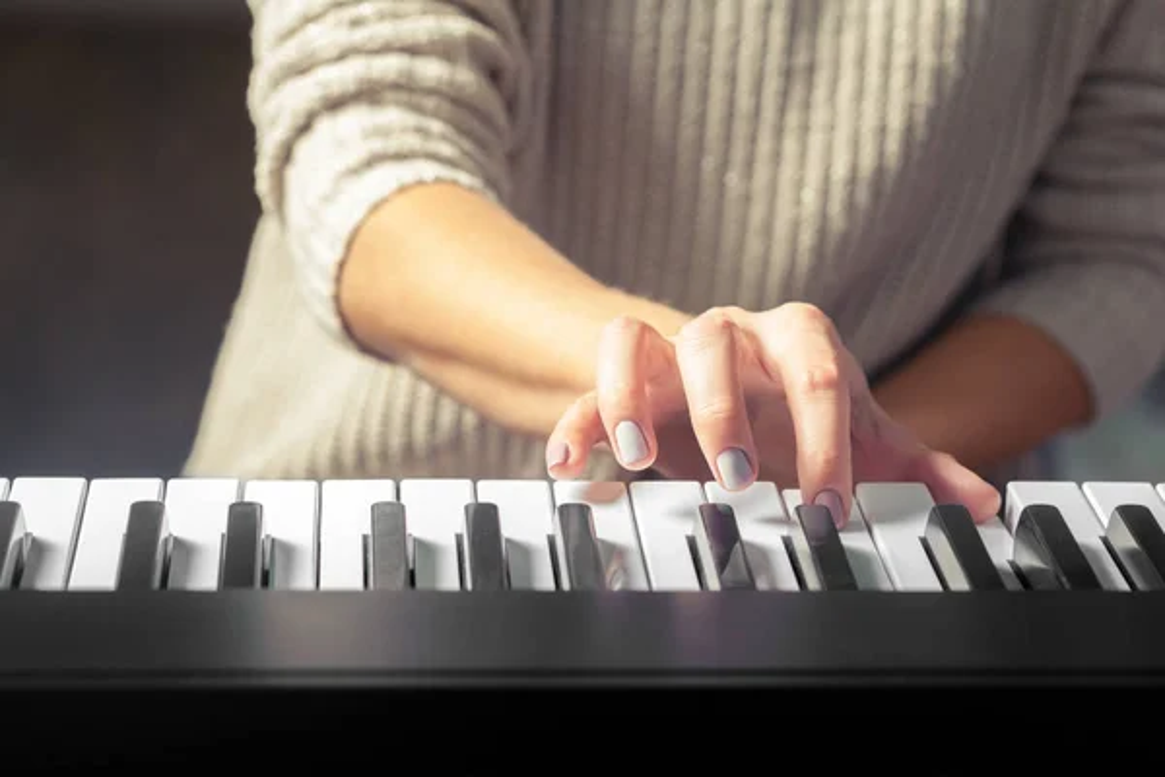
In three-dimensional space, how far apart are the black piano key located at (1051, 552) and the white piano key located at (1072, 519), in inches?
Straight line: 1.5in.

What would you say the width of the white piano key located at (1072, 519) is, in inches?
Close to 0.9in.

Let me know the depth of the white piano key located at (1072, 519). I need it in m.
That's 0.729m.

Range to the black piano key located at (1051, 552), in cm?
Depth: 69.3cm.

